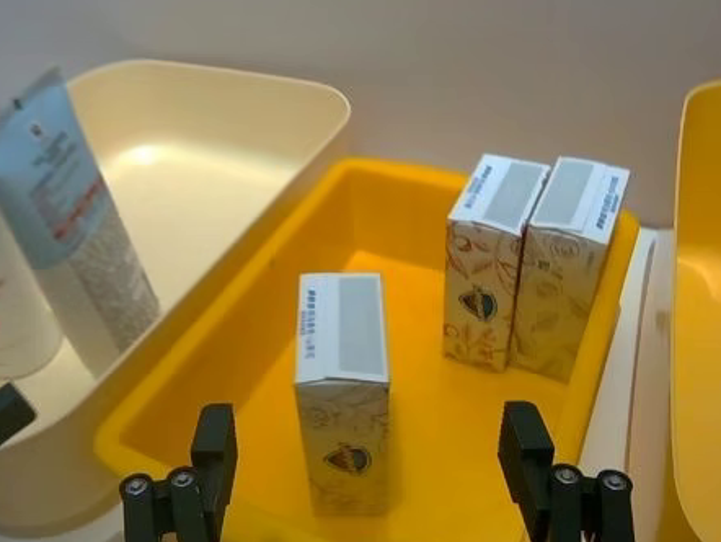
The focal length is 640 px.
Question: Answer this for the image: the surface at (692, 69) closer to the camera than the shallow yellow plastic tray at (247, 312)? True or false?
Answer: false

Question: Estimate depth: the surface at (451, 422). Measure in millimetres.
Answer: around 336 mm

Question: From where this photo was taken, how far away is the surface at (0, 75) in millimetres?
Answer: around 629 mm

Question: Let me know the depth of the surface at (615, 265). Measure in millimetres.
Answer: around 313 mm

